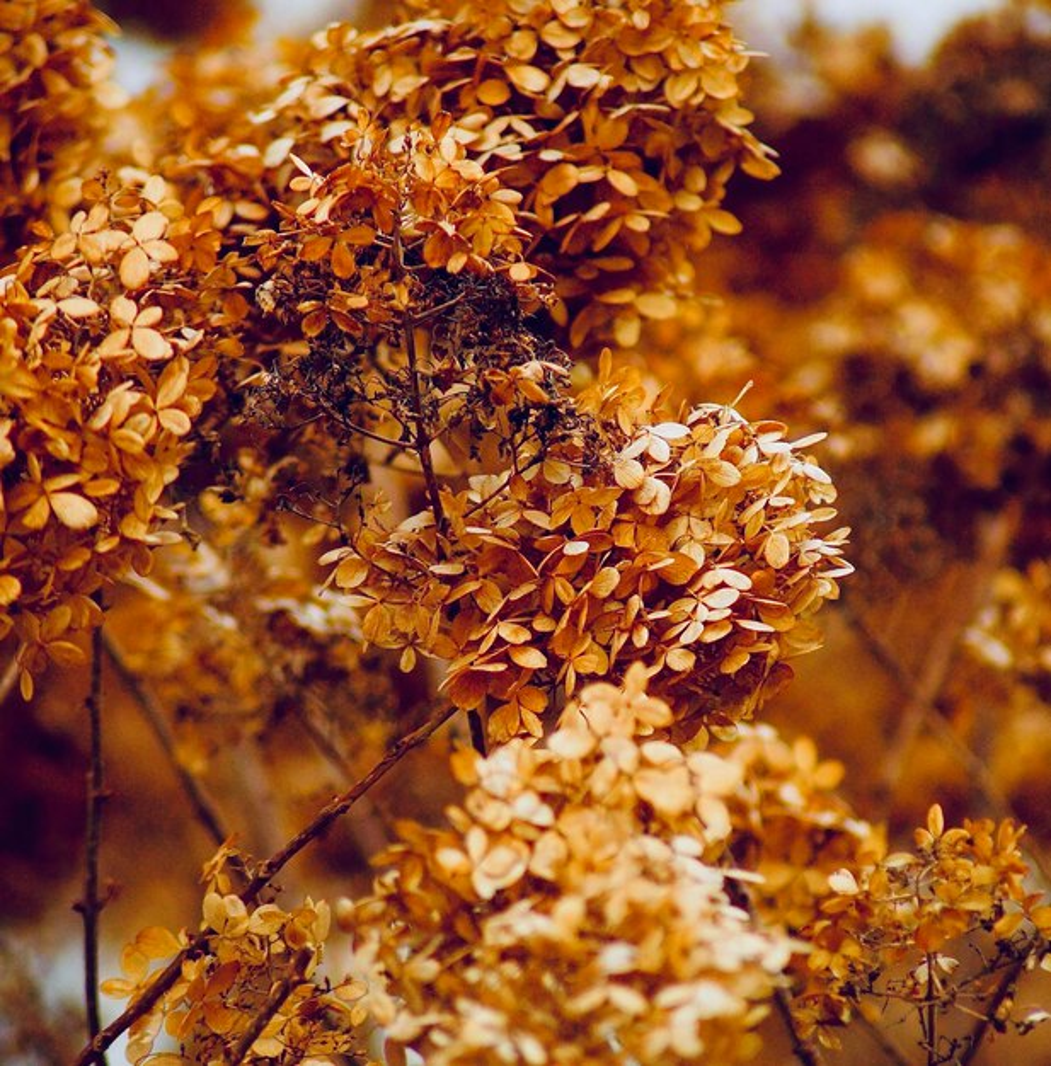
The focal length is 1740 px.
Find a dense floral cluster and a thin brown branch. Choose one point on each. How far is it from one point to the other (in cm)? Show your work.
Dense floral cluster: at (610, 571), depth ≈ 49.7 cm
Thin brown branch: at (92, 843), depth ≈ 62.9 cm
Gap across the image ≈ 20.7 cm
Depth gap = 62.9 - 49.7 = 13.2 cm
Total distance = √(gap across the image² + depth gap²) = √(20.7² + 13.2²) = 24.6 cm
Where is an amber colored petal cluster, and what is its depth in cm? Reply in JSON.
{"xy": [242, 988], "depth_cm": 52.5}
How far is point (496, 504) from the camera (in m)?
0.519
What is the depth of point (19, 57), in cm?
60.9
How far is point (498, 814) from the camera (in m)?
0.454
